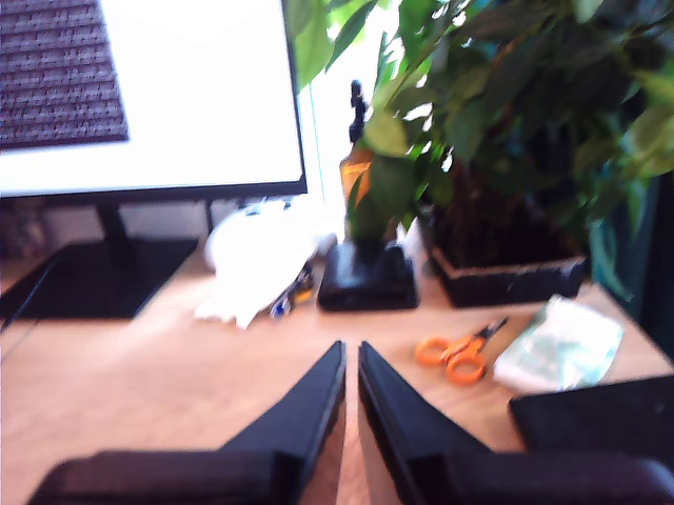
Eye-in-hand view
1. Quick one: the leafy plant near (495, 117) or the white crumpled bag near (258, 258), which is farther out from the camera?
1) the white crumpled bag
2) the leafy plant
1)
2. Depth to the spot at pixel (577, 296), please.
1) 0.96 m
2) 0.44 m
2)
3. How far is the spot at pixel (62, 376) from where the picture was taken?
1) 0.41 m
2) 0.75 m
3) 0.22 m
1)
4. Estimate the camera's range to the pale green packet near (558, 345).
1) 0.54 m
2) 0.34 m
2)
